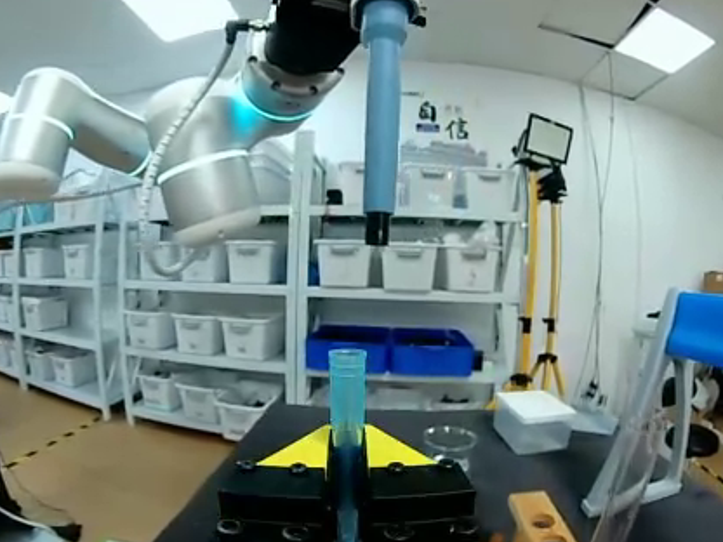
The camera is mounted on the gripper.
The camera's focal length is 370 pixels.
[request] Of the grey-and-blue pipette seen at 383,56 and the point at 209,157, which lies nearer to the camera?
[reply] Pretty sure it's the grey-and-blue pipette seen at 383,56.
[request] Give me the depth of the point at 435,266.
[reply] Approximately 1.85 metres.
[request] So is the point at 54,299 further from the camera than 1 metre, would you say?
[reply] Yes
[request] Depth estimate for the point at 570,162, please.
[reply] I'd say 2.29 metres.
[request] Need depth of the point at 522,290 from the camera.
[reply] Approximately 1.72 metres.
